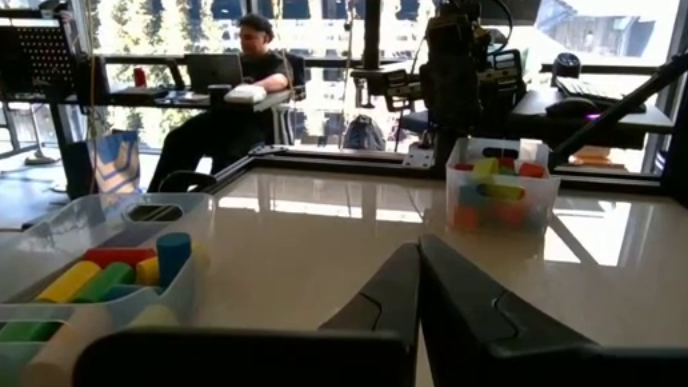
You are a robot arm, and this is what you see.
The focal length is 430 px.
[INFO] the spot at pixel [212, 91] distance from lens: 2.10 metres
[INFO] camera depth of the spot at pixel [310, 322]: 0.39 metres
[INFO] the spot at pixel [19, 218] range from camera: 2.74 metres
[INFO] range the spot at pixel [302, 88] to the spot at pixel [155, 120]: 1.16 metres
